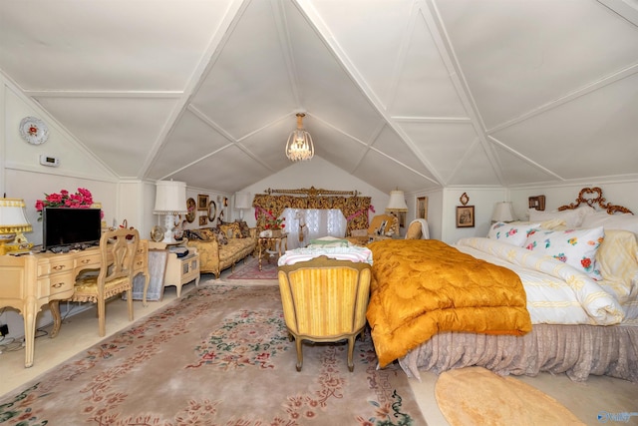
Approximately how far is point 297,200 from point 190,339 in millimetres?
5512

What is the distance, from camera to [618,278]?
2264 millimetres

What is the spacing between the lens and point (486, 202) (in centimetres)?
487

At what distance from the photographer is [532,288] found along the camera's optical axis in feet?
6.91

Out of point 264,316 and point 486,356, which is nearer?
point 486,356

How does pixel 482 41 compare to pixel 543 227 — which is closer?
pixel 482 41

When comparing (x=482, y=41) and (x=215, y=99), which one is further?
(x=215, y=99)

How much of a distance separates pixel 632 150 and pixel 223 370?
13.7ft

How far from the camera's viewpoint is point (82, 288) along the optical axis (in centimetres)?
260

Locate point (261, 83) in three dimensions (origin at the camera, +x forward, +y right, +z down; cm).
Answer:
(356, -75, -170)

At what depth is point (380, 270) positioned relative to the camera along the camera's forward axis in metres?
2.73

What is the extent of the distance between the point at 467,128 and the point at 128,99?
3.98 meters

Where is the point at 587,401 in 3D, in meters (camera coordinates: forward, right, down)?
(1.83, 1.82, 1.28)

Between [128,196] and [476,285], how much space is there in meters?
4.49

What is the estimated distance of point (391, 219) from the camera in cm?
618

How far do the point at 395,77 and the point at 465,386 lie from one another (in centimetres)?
295

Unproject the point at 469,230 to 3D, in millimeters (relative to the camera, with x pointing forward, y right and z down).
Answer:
(4992, 2765, 331)

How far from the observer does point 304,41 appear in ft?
9.68

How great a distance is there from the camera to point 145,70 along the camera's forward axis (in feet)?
8.50

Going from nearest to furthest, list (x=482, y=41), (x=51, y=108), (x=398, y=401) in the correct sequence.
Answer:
(x=398, y=401), (x=482, y=41), (x=51, y=108)

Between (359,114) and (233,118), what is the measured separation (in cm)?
186

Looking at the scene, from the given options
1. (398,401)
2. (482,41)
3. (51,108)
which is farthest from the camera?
(51,108)

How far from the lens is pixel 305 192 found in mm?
7863
